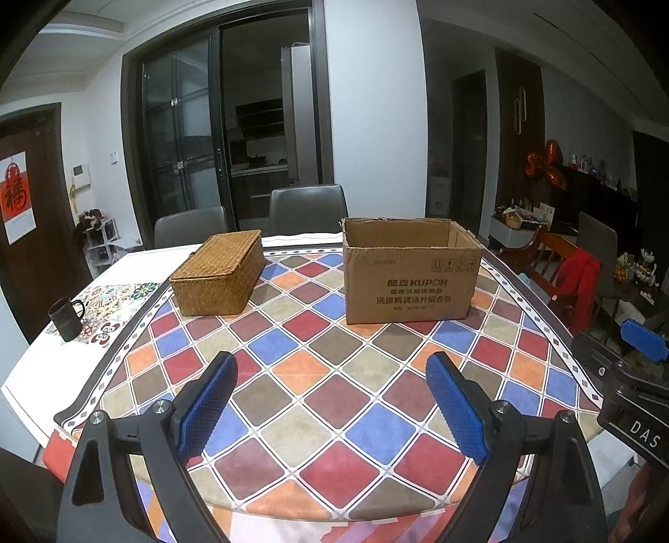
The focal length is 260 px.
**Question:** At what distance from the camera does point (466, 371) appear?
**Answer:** Approx. 0.340 m

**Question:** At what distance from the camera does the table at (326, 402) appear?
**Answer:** Approx. 0.320 m

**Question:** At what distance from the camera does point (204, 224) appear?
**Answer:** Approx. 0.962 m

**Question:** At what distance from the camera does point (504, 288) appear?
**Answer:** Approx. 0.523 m

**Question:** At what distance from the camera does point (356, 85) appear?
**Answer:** Approx. 1.173 m

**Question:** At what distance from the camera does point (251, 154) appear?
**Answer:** Approx. 3.428 m

